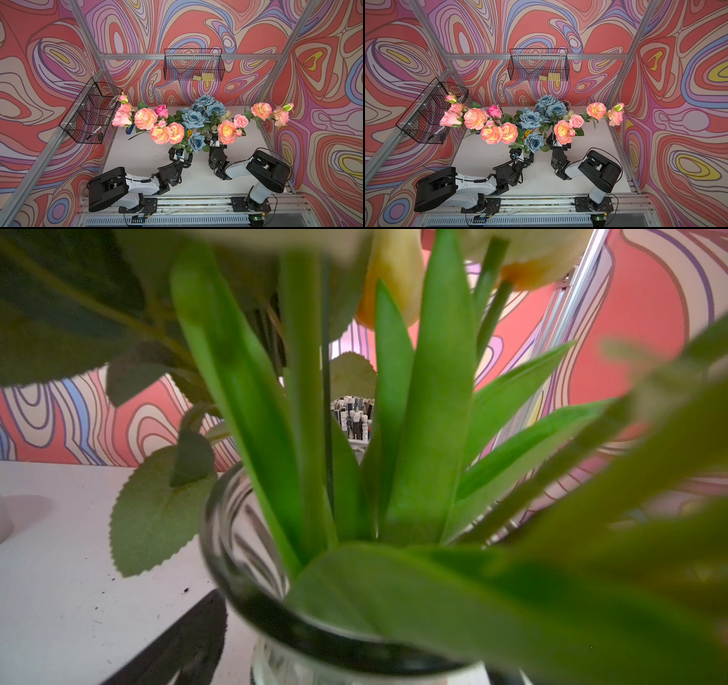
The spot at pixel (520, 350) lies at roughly 533 mm from the camera.
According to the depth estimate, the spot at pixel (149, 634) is 236 mm from the camera.
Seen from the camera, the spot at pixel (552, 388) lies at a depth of 536 mm.
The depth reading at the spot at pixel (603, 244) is 439 mm.
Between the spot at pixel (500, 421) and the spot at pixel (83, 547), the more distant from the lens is the spot at pixel (83, 547).
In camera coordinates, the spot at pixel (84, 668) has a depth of 207 mm.
